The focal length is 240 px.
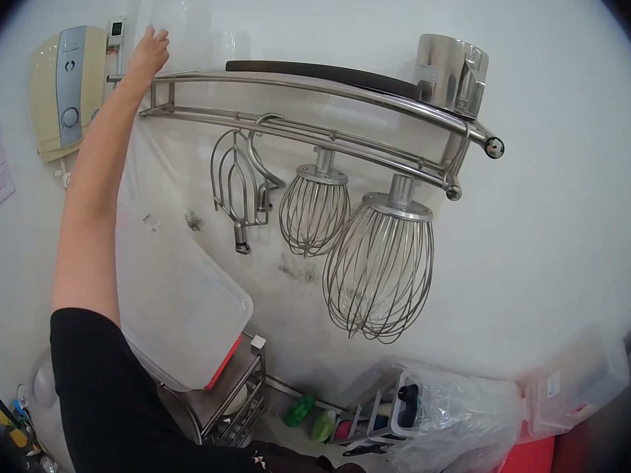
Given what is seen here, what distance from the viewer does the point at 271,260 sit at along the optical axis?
72.8cm

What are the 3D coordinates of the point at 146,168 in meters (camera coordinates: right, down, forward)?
(-0.540, -0.219, 0.620)

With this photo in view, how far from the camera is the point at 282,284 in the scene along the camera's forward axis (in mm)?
771

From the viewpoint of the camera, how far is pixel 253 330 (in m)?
1.05

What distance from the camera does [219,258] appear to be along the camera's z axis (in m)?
0.83

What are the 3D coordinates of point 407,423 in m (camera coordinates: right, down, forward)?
(0.234, 0.475, 0.448)

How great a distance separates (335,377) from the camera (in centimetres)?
99.6

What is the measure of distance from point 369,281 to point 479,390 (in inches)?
19.22

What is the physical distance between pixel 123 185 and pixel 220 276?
21.76 inches

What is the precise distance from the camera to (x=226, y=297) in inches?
18.87

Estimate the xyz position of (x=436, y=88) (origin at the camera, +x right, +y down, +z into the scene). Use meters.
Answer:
(0.174, -0.211, 0.267)

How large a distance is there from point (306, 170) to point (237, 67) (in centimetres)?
22.8

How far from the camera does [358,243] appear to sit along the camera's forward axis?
0.48 meters

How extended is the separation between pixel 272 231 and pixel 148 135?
487 mm

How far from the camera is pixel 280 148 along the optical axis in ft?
1.76

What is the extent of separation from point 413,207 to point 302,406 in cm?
117.4

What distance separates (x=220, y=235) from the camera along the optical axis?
770 mm

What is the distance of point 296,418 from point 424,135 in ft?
4.55
